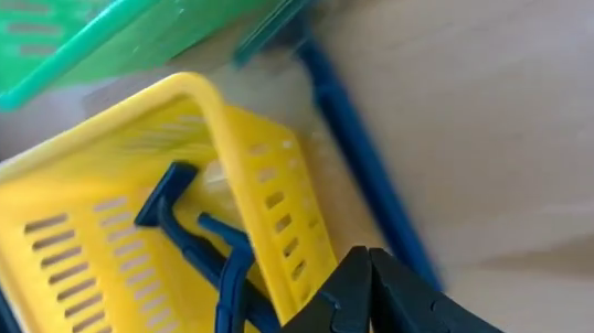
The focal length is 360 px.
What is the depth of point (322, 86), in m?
0.13
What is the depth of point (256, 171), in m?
0.10
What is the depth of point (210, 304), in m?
0.16
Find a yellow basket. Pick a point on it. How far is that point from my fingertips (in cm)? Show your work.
Where the fingertips would meet: pixel (365, 263), depth ≈ 11.0 cm
Yellow basket: pixel (101, 285), depth ≈ 14.5 cm
Ahead = object depth − fingertip depth = 14.5 − 11.0 = 3.5 cm
Right of the fingertips ≈ -10.5 cm
Down from the fingertips ≈ 1.5 cm
Distance = √(ahead² + right² + down²) = √(3.5² + (-10.5)² + 1.5²) = 11.2 cm
